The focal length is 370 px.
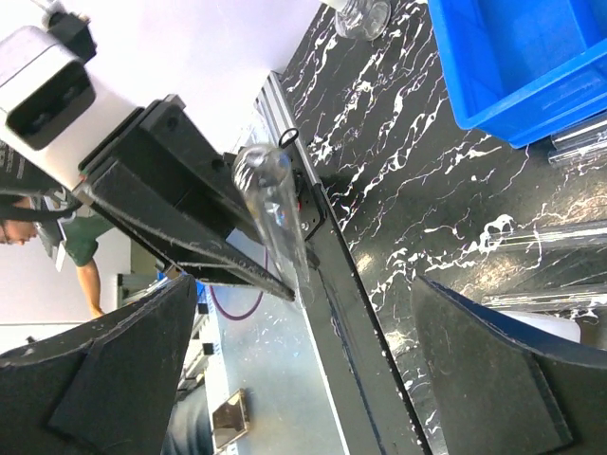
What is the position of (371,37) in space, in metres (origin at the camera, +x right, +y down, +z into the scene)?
(0.092, -0.279, 0.531)

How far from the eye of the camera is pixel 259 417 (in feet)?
2.217

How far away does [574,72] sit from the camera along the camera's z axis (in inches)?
9.44

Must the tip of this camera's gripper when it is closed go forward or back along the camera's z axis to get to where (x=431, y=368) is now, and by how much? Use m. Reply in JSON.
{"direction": "back", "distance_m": 0.028}

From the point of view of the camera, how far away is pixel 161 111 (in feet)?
0.645

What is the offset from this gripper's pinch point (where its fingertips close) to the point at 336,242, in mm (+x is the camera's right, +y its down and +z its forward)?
(44, -4, 400)

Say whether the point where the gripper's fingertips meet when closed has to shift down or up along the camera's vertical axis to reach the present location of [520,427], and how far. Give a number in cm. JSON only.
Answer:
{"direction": "down", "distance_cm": 1.9}

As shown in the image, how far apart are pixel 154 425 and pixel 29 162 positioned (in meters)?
0.200

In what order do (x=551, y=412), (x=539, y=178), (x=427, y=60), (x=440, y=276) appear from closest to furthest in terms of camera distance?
1. (x=551, y=412)
2. (x=539, y=178)
3. (x=440, y=276)
4. (x=427, y=60)

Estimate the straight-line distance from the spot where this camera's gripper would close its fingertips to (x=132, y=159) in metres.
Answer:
0.122

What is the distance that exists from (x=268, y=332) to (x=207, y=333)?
0.312m

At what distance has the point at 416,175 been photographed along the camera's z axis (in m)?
0.444

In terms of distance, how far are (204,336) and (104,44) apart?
67.2 centimetres

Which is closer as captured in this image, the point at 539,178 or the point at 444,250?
the point at 539,178

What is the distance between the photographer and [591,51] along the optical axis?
0.231 meters

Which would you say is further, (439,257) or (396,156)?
(396,156)

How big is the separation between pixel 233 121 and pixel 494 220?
677mm

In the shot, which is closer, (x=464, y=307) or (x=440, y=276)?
(x=464, y=307)

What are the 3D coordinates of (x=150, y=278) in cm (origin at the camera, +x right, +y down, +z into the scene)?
(-100.3, 29.8, 236.6)

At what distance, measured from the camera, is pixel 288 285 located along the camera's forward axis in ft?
0.681

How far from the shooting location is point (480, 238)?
1.210ft

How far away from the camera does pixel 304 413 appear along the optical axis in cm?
56.6

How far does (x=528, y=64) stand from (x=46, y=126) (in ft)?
1.263

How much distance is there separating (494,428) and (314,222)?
0.517 m

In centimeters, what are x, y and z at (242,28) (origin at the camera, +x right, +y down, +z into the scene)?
(-12.4, -38.7, 70.3)

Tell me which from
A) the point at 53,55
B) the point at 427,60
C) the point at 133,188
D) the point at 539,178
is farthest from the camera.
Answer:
the point at 427,60

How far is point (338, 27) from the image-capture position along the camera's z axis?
0.526 metres
